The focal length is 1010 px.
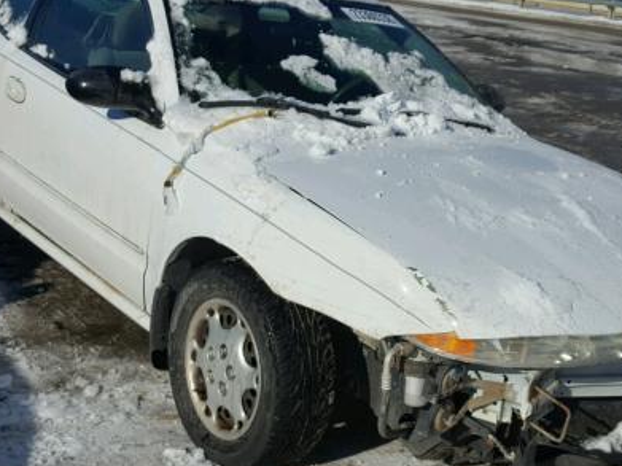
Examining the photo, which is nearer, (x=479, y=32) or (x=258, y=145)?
(x=258, y=145)

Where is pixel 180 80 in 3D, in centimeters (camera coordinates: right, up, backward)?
(-51, 59, -396)

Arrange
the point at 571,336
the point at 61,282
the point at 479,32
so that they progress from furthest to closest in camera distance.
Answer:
1. the point at 479,32
2. the point at 61,282
3. the point at 571,336

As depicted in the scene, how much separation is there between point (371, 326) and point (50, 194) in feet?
6.72

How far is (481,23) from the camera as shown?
2193cm

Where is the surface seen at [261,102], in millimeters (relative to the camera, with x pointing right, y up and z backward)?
(-191, 507, -3941)

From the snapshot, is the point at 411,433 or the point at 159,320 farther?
the point at 159,320

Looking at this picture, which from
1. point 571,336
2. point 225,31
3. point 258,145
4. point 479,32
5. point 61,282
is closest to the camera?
point 571,336

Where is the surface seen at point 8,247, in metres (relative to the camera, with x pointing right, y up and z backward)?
(-1.61, -0.08, -5.47)

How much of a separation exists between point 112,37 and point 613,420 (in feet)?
8.76

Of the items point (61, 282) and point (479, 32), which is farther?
point (479, 32)

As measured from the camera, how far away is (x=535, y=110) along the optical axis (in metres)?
10.8

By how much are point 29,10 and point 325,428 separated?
2.81 m

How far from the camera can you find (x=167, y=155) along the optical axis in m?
3.71

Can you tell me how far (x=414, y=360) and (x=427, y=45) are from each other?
7.99ft

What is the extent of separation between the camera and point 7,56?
4882mm

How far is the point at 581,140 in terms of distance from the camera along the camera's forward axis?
30.8 ft

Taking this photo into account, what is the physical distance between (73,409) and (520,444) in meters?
1.74

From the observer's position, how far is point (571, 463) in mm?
3007

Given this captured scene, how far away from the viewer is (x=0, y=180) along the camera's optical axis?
16.0ft

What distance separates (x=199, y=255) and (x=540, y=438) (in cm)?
138

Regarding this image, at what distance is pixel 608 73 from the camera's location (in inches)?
573

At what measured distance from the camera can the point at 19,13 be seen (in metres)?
5.06
